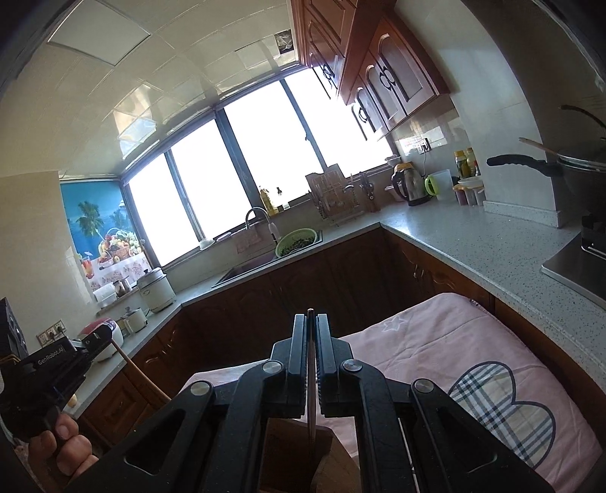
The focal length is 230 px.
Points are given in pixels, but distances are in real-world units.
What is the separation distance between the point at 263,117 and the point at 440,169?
54.77 inches

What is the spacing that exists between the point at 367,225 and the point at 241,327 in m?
0.960

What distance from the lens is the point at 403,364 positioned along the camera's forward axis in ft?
1.095

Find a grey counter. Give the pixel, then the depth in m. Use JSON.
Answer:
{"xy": [473, 242], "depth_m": 0.491}

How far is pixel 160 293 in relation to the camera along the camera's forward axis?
140.0 centimetres

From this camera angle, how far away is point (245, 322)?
4.465 ft

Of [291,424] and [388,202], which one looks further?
[388,202]

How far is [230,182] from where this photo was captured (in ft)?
5.799

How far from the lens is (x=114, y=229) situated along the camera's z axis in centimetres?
154.8

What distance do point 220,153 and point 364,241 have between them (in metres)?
1.391

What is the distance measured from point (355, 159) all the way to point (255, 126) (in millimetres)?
855

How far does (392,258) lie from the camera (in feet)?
3.885

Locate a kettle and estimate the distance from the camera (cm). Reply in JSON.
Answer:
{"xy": [410, 186], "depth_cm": 115.2}

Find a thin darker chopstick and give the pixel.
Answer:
(310,398)

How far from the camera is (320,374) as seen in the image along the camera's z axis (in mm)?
76

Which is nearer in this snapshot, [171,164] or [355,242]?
[355,242]

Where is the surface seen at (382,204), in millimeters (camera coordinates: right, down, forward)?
(524, -390, 1548)

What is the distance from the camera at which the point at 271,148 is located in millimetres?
1688

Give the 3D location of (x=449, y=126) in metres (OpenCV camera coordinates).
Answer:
(0.702, -0.660, 0.860)

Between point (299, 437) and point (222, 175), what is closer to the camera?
point (299, 437)
